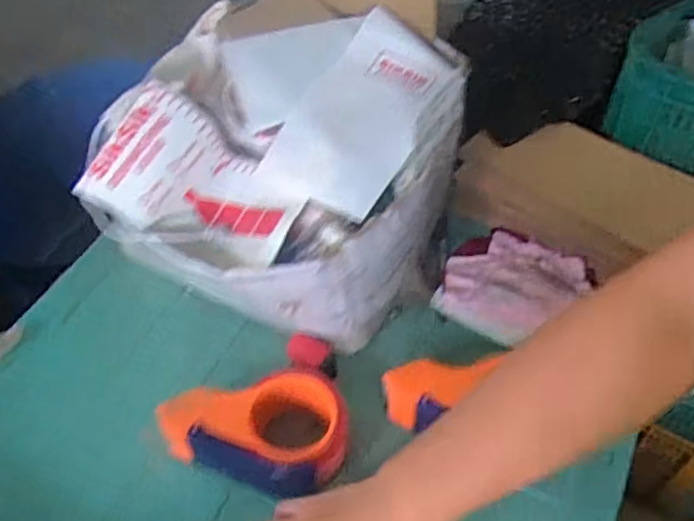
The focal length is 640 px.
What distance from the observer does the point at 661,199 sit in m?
0.708

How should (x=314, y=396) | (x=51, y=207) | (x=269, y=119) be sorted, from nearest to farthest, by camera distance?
(x=314, y=396)
(x=269, y=119)
(x=51, y=207)

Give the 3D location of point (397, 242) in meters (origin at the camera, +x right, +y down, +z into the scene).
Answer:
(0.049, -0.018, 0.619)

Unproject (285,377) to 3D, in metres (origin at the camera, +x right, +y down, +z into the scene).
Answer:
(-0.056, 0.107, 0.587)

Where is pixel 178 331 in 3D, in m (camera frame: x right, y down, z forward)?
(-0.180, 0.075, 0.688)

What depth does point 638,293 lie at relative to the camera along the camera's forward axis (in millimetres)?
337

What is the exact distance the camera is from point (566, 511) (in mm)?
517

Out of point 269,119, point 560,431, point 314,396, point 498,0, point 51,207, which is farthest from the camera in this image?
point 51,207

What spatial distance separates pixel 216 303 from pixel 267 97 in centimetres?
22.4

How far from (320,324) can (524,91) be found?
42.3cm

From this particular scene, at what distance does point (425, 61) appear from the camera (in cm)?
68.0

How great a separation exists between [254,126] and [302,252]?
16.2 cm

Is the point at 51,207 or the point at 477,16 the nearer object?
the point at 477,16

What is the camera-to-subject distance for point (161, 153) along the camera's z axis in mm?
618

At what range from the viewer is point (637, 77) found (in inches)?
26.48

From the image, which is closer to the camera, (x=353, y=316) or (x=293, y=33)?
(x=353, y=316)

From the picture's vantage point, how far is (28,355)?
677 millimetres

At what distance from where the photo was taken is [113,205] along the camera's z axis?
0.587 m

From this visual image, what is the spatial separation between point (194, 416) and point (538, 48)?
23.75 inches

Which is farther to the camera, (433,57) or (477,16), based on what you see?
(477,16)

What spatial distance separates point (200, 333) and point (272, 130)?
225mm

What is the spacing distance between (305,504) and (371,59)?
45.9cm

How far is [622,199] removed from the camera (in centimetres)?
71.9
